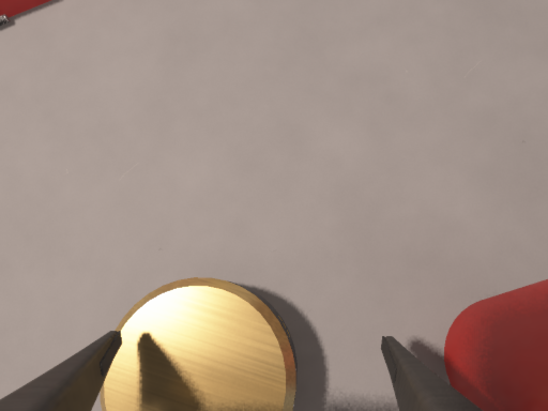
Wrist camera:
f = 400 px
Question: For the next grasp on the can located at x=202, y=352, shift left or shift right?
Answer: From what I can see, left.

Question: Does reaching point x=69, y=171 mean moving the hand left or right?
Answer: Hmm, left.

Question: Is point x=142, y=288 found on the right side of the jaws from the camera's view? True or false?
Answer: false

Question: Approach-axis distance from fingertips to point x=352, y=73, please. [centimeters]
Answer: About 11 centimeters.

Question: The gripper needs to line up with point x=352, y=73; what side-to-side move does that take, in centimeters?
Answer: About 5 centimeters right.

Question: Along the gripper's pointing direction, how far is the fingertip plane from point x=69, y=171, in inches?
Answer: About 4 inches along the axis.

